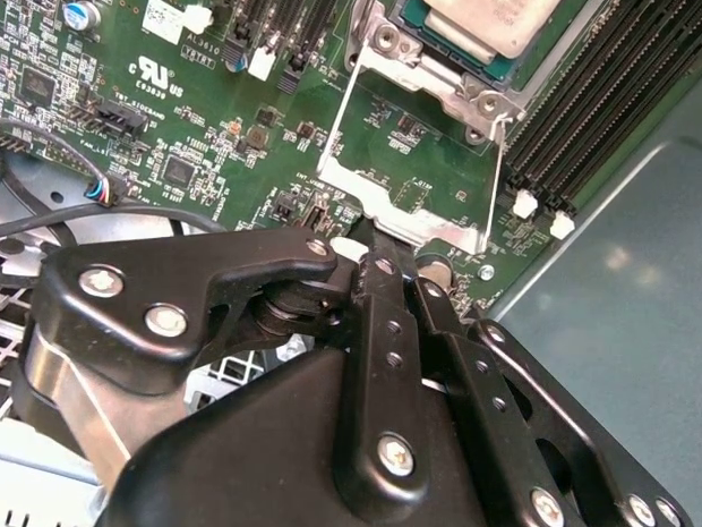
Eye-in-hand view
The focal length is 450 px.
1. What depth does the camera see the spot at pixel (93, 341) at?
1. 2.5 inches
2. 5.0 inches
1.
2. The spot at pixel (80, 13) is how far from the camera?
1. 9.1 inches
2. 5.8 inches
2.
3. Between the spot at pixel (259, 401) and the spot at pixel (480, 380), which is further from where the shot was taken?
1. the spot at pixel (480, 380)
2. the spot at pixel (259, 401)
1.
4. i need the depth for the spot at pixel (287, 377)
1. 3.0 inches
2. 10.5 inches
3. 5.6 inches
4. 1.6 inches
1.
5. Is the spot at pixel (129, 264) less than 6 inches from the camera?
1. No
2. Yes
2.
6. what is distance between the spot at pixel (53, 264) and the spot at pixel (93, 341)
0.6 inches
7. The spot at pixel (129, 264) to the spot at pixel (480, 380), how far?
1. 2.7 inches
2. 0.9 inches
3. 4.7 inches
4. 1.5 inches
1.
8. Depth reading at the spot at pixel (53, 264)?
1. 2.6 inches
2. 3.9 inches
3. 1.8 inches
1.
